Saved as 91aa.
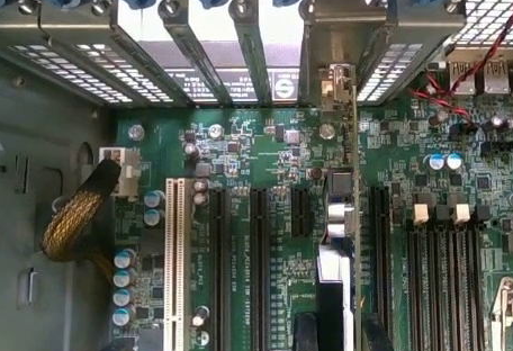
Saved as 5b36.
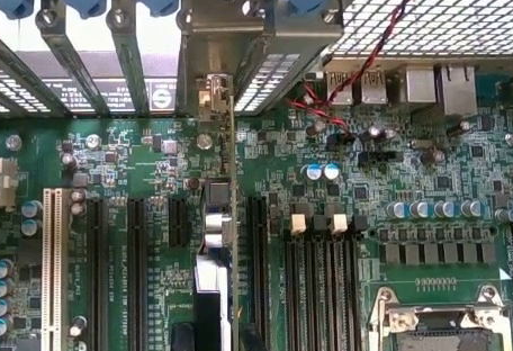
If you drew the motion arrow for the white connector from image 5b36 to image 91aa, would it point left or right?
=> right
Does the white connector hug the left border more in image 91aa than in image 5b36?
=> no
